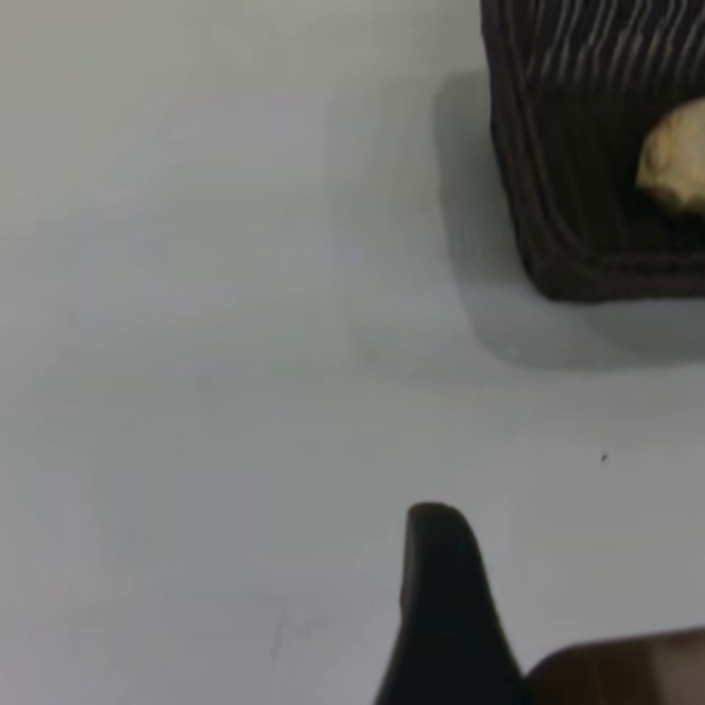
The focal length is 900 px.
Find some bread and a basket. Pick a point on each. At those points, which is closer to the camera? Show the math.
Bread: pixel (689, 153), depth ≈ 47.4 cm
Basket: pixel (585, 72), depth ≈ 53.2 cm
Compare the depths: 47.4 < 53.2
Answer: bread
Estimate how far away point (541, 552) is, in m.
0.449
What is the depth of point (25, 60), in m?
0.572
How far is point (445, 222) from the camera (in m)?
0.525
